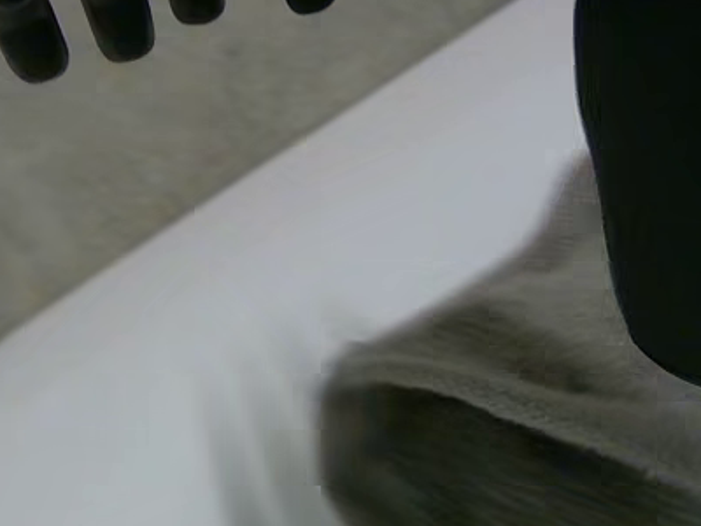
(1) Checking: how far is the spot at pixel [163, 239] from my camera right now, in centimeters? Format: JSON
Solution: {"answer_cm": 61.4}
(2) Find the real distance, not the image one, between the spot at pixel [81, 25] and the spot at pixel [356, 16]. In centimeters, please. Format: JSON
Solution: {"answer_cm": 23.8}
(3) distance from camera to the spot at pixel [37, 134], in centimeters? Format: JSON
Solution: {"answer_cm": 56.4}
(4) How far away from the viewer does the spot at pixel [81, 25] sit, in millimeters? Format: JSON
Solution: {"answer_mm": 542}
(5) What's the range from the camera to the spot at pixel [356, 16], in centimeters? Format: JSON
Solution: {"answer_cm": 61.6}
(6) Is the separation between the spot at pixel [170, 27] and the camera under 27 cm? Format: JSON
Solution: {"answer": false}
